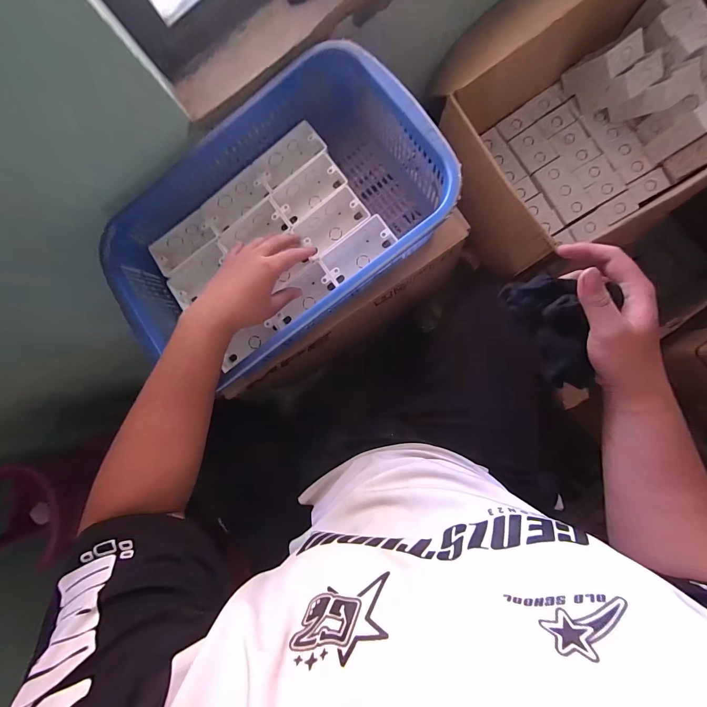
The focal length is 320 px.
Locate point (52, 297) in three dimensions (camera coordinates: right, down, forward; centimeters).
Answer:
(-44.7, -8.3, 47.2)

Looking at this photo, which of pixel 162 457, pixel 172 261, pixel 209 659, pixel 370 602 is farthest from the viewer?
pixel 172 261

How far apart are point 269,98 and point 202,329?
34.0 cm

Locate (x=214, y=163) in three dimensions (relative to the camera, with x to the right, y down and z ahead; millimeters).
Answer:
(-205, -280, 467)

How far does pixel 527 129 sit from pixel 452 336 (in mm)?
471

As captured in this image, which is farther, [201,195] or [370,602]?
[201,195]

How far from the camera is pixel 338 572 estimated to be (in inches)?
9.41

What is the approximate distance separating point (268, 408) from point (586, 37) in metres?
1.018

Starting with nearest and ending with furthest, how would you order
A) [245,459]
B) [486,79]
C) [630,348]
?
1. [630,348]
2. [245,459]
3. [486,79]

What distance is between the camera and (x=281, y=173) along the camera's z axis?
20.76 inches

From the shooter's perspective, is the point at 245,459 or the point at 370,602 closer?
the point at 370,602

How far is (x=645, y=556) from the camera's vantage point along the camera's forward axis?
1.033 feet

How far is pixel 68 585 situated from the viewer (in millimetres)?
262

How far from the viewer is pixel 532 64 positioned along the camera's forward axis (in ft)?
2.467

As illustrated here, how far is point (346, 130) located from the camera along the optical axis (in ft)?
1.662

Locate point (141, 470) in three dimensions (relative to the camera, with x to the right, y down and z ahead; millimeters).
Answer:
(-217, 119, 325)

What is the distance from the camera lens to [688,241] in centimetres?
77.6

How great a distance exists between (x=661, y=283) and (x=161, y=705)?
3.980 feet

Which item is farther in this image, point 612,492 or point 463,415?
point 463,415

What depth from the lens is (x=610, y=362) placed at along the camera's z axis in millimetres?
302

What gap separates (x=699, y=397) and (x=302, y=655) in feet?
2.376

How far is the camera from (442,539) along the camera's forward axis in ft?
0.928

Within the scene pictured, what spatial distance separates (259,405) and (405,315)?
341 millimetres
